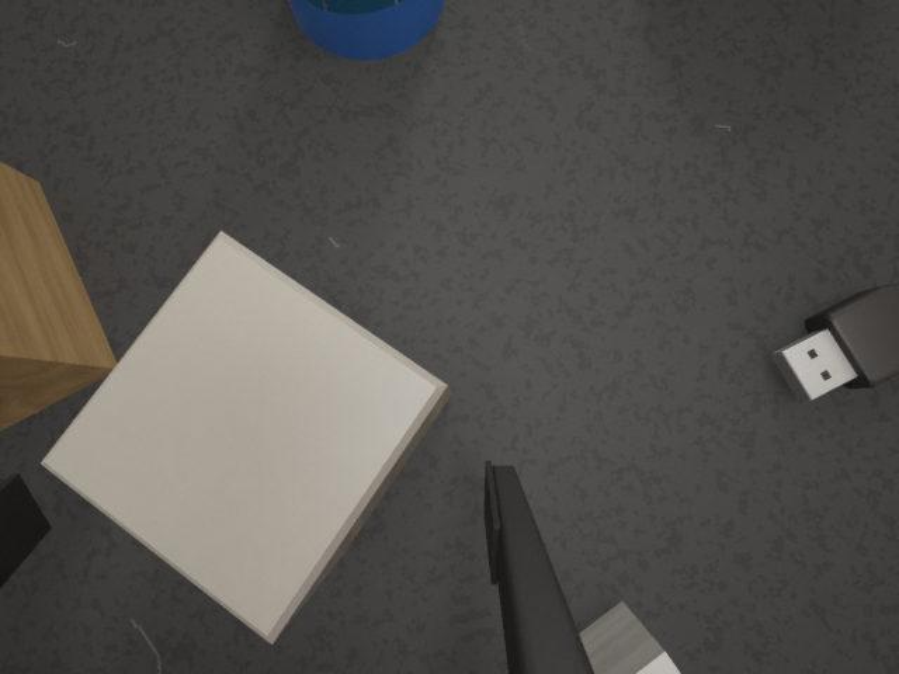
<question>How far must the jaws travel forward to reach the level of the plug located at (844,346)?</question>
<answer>2.5 cm</answer>
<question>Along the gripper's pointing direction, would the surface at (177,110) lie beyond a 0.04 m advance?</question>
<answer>Yep</answer>
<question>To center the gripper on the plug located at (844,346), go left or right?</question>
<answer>Right</answer>
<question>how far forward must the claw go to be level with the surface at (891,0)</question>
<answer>8.6 cm</answer>
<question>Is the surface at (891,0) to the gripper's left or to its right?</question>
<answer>Right</answer>
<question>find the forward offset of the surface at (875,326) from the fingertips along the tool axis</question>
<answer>2.7 cm</answer>
